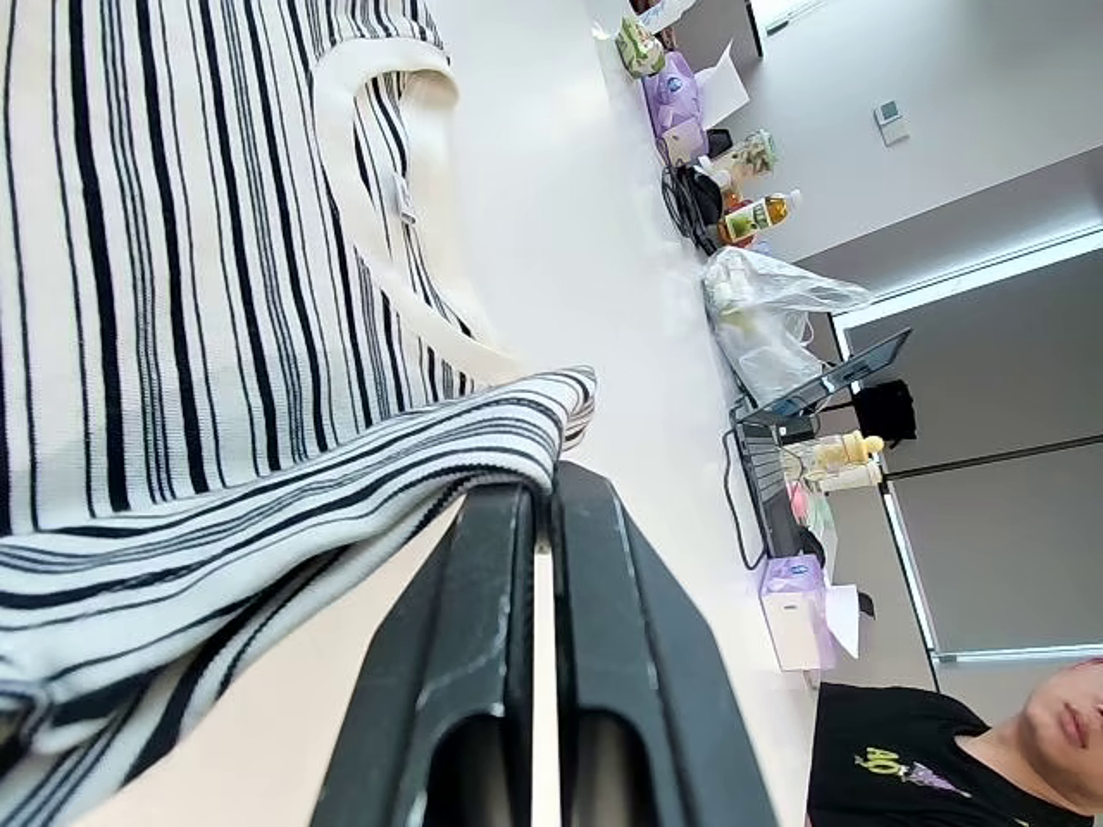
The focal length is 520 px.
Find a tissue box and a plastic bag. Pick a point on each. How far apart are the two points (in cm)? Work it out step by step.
Tissue box: at (795, 586), depth ≈ 60.4 cm
Plastic bag: at (760, 300), depth ≈ 76.8 cm
Gap in the image plane ≈ 37.6 cm
Depth gap = 76.8 - 60.4 = 16.4 cm
Straight-line distance = sqrt(gap in the image plane^2 + depth gap^2) = sqrt(37.6^2 + 16.4^2) = 41.0 cm
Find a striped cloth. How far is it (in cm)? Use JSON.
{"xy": [247, 395], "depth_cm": 14.5}
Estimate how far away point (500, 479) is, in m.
0.085
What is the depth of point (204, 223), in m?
0.148
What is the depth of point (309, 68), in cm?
19.1
